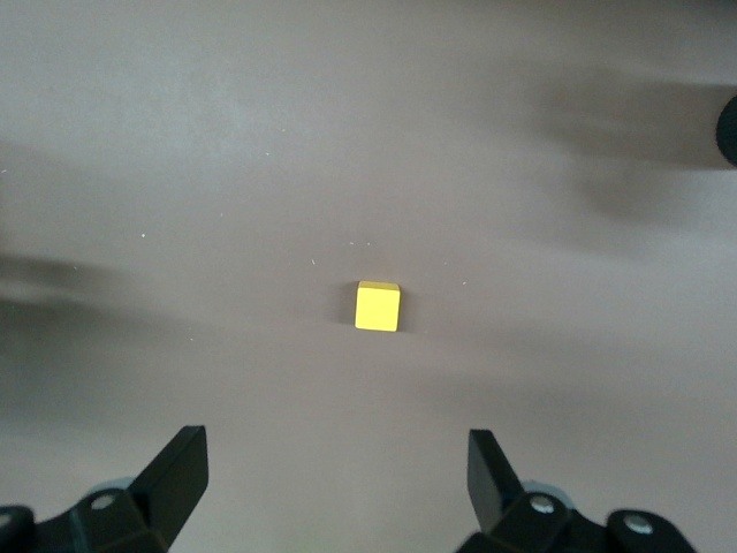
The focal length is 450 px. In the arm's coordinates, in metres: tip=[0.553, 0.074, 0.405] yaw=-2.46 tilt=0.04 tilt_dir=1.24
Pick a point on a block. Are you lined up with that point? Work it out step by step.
Block: pixel (379, 307)
Spot straight below the gripper: (370, 285)
Error right in the picture ≈ 0.011 m
Error up in the picture ≈ -0.024 m
Picture right, in the arm's axes = (cos(yaw), sin(yaw)) = (cos(-2.46), sin(-2.46)) = (-0.777, -0.630)
Picture up, in the arm's axes = (-sin(yaw), cos(yaw)) = (0.630, -0.777)
Move = error right × picture right + error up × picture up = 0.011 × (-0.777, -0.630) + (-0.024) × (0.630, -0.777) = (-0.024, 0.012) m
Goal = tip + move = (0.553, 0.074) + (-0.024, 0.012) = (0.529, 0.086) m
Length of the move = √((-0.024)² + 0.012²) = 0.027 m
Lined up (within 0.02 m)? 0.027 ≥ 0.02, so no
